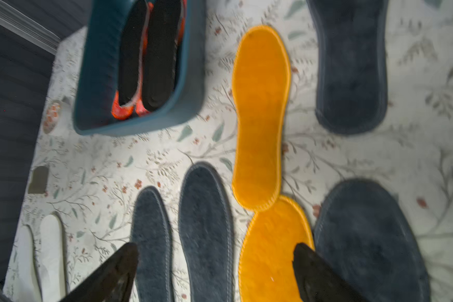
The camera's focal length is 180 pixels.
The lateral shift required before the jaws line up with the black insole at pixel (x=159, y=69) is 100 mm left.
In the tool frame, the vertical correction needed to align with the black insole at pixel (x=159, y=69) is 73 mm up.
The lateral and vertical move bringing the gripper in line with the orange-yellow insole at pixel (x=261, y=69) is 60 mm right and 76 mm up.
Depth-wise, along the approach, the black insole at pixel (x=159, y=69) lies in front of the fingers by 264 mm.
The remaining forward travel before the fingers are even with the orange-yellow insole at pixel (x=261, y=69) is 199 mm.
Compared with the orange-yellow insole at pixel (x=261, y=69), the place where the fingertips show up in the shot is lower.
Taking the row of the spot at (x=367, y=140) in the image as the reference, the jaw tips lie below it.
